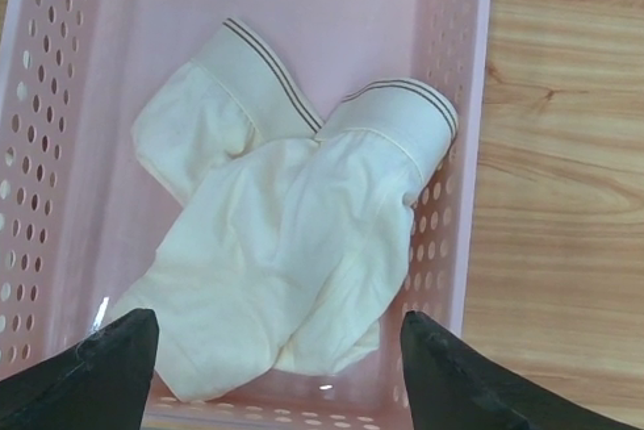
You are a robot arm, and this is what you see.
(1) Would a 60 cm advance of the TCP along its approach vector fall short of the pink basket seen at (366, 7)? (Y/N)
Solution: N.
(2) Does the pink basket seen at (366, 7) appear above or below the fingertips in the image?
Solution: Above.
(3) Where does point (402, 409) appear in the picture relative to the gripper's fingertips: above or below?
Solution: Below.
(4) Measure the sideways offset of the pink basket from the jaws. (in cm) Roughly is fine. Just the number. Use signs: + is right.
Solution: 4
